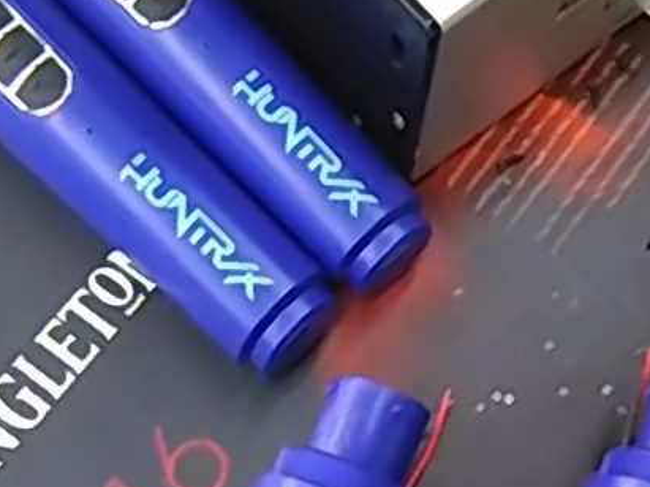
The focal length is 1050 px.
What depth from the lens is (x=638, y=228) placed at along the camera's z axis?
0.972ft

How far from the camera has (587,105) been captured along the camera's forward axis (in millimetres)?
311

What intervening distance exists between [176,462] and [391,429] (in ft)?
0.211

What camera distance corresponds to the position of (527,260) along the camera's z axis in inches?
11.55

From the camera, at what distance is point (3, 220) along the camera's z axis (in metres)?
0.300

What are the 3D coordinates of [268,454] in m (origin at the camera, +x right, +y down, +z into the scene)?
(-0.015, 0.056, 0.275)

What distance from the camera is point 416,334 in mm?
286

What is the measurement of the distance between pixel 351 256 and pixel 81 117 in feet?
0.261

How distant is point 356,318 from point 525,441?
0.186ft

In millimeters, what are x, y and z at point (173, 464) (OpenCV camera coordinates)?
(-40, 58, 273)

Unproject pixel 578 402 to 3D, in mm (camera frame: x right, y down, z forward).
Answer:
(68, 43, 277)

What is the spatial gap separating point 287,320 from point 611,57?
5.18 inches

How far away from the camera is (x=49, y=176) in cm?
28.3

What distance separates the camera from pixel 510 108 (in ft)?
1.026

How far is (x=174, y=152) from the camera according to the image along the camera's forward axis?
28.0 centimetres

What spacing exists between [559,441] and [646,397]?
0.106ft

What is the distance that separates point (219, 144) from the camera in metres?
0.283

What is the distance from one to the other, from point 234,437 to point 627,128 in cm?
14.4
